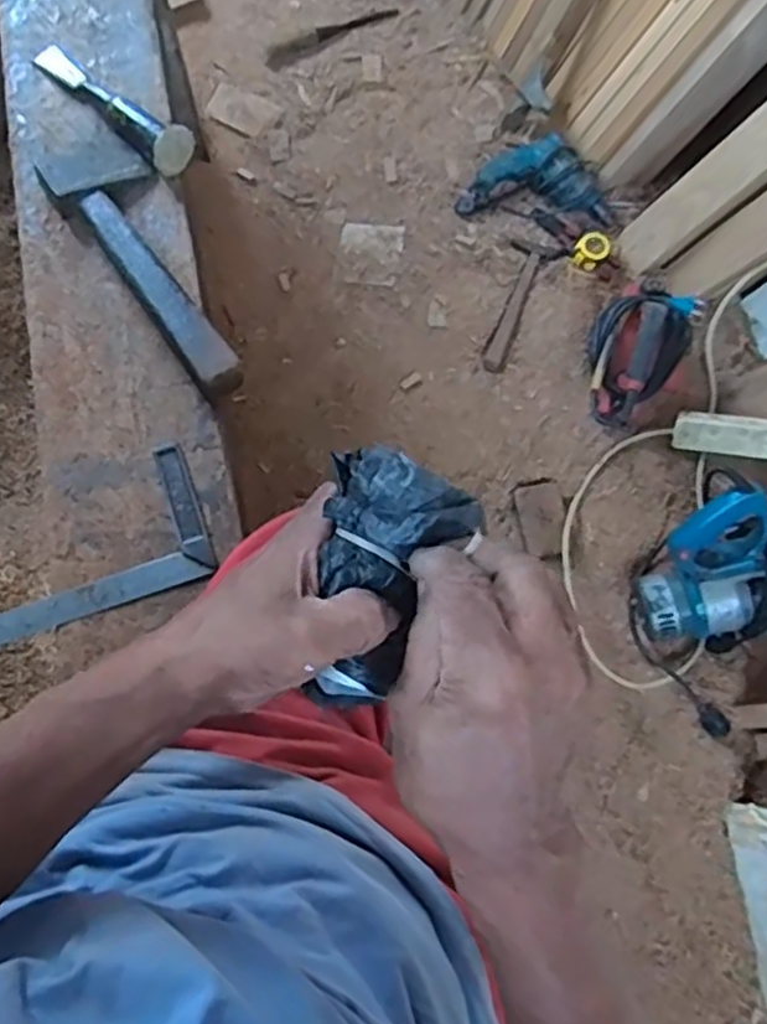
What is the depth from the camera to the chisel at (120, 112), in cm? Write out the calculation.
Edges: (48, 46), (187, 167)
Real size across the view ≈ 20.1 cm
Size in pixels = √((187 − 48)² + (167 − 46)²) = 184 px
Focal length ≈ 810 px
Depth = focal length × real size ÷ size in pixels = 810 × 20.1 ÷ 184 = 88.5 cm
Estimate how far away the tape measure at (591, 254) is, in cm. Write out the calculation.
Edges: (571, 252), (613, 252)
Real size across the view ≈ 7.6 cm
Size in pixels = 613 − 571 = 42 px
Depth = focal length × real size ÷ size in pixels = 810 × 7.6 ÷ 42 = 146.6 cm
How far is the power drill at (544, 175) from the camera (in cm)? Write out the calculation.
Edges: (454, 205), (614, 219)
Real size across the view ≈ 30.2 cm
Size in pixels = √((614 − 454)² + (219 − 205)²) = 161 px
Depth = focal length × real size ÷ size in pixels = 810 × 30.2 ÷ 161 = 151.9 cm
